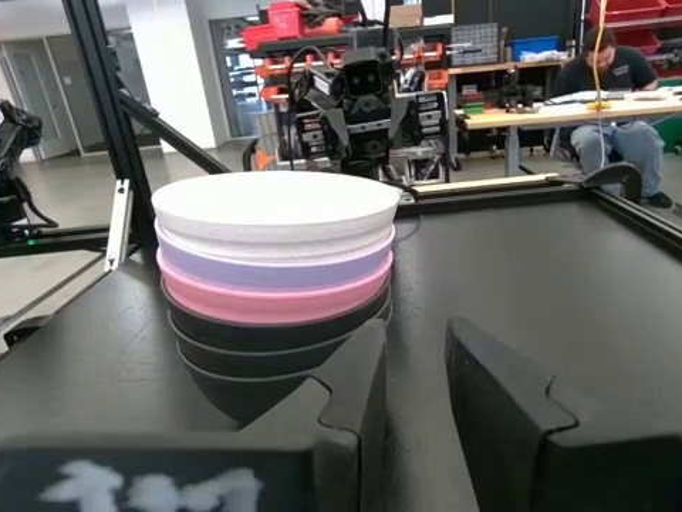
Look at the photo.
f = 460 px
the point at (462,124) further than 1 meter from cam
True or false?
true
What's the distance between the point at (141,246) and the point at (336,416)?
About 0.737 meters apart.
If I'm looking through this camera, how far away is the point at (336,416)?
Approximately 0.061 meters.
Find the distance between the point at (115,171) and the point at (635,56).
Approximately 3.057 meters.
How far off is the point at (462,124) from the point at (381,86)?
Estimated: 2.079 meters.
From the camera, how far is the point at (381,86)?
Roughly 0.537 meters from the viewpoint.
So is the point at (115,171) further from the camera than 1 meter, would you say? True or false?
false
whats closer to the camera the point at (388,450) or the point at (635,56)
I'd say the point at (388,450).
